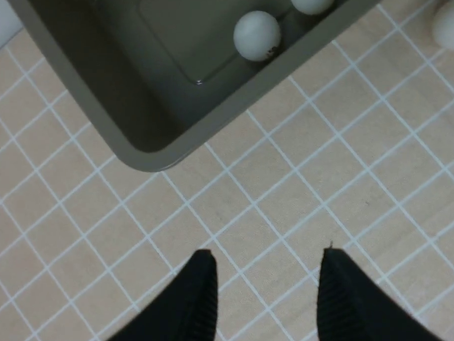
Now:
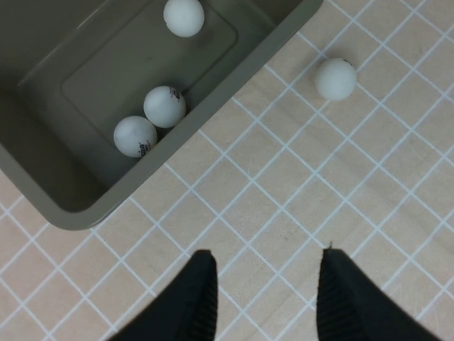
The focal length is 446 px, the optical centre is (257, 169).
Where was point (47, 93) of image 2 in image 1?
[119, 12]
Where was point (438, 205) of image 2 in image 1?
out of view
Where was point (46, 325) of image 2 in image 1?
[107, 260]
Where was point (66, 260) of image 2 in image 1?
[131, 196]
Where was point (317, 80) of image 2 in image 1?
[435, 23]
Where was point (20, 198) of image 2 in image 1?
[87, 125]
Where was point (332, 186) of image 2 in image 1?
[430, 151]
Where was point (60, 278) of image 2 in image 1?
[123, 213]
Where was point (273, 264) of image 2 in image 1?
[349, 230]
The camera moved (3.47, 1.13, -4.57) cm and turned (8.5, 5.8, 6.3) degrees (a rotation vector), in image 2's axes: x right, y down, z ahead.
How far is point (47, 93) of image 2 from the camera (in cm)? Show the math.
Match in image 1: (119, 12)
Lens distortion: small
With the camera's turn undone = (119, 12) rotated by (-8.5, -5.8, -6.3) degrees = (61, 97)
Parallax in x = 61 − 47 = 14 px
Pixels from centre = 61 − 257 = -196 px
Depth = (focal length × move right − pixels from centre × move ahead) ÷ parallax = (446 × 3.47 − (-196) × (-4.57)) ÷ 14 = (1547.62 − 895.72) ÷ 14 = 651.9 ÷ 14 = 46.6 cm
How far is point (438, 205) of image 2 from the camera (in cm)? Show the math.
Match in image 1: out of view, so can't triangulate
Estimated depth ≈ 42.9 cm
